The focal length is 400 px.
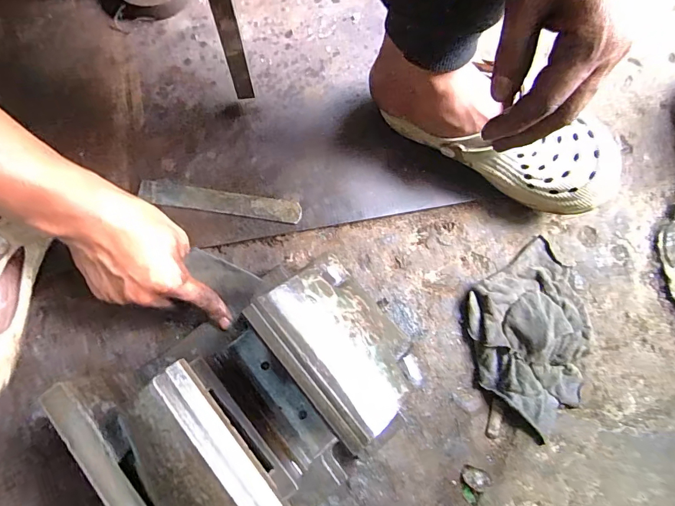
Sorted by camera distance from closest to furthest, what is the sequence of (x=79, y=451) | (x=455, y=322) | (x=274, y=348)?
1. (x=274, y=348)
2. (x=79, y=451)
3. (x=455, y=322)

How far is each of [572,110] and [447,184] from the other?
0.678 feet

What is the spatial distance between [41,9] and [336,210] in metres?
0.424

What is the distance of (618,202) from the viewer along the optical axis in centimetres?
44.2

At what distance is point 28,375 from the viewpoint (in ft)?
1.310

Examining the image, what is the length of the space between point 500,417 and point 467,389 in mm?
40

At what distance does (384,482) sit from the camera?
0.378m

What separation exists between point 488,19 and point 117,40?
418 mm

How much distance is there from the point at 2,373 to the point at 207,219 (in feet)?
0.698

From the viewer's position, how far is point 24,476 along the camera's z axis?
0.378 metres

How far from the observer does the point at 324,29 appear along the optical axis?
49.2 cm

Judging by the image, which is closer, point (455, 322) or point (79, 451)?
point (79, 451)

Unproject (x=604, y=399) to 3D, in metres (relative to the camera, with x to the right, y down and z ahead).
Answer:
(0.266, 0.146, 0.388)

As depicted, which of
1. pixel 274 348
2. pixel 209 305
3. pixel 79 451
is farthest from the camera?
pixel 209 305

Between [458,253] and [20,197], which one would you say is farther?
[458,253]

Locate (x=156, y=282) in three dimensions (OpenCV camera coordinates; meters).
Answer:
(-0.144, 0.023, 0.328)

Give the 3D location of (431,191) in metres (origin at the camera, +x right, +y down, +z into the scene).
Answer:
(0.103, -0.066, 0.433)

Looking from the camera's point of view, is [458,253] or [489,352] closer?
[489,352]

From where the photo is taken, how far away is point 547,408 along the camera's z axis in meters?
0.381

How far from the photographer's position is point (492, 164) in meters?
0.388

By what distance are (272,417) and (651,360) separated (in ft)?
1.250

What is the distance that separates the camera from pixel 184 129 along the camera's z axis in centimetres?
44.7

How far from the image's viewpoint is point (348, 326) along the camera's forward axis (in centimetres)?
24.6
